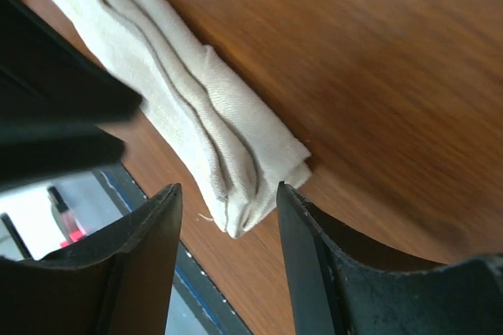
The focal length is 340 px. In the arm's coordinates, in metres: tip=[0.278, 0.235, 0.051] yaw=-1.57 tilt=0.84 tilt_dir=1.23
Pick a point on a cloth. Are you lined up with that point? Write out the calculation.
Cloth: at (237, 149)
Where the gripper would land if it went straight down: (268, 164)
Gap right in the picture ~ -0.015 m
Gap up in the picture ~ 0.003 m
Picture right, in the arm's axes = (cos(yaw), sin(yaw)) = (cos(-1.57), sin(-1.57)) = (0.001, -1.000)
Picture up, in the arm's axes = (-sin(yaw), cos(yaw)) = (1.000, 0.001)
Move = gap right * picture right + gap up * picture up = -0.015 * (0.001, -1.000) + 0.003 * (1.000, 0.001) = (0.003, 0.015) m
Goal = tip + move = (0.278, 0.235) + (0.003, 0.015) = (0.281, 0.250) m
Distance to move = sqrt(0.003**2 + 0.015**2) = 0.015 m
Lined up (within 0.02 m)? 0.015 < 0.02, so yes
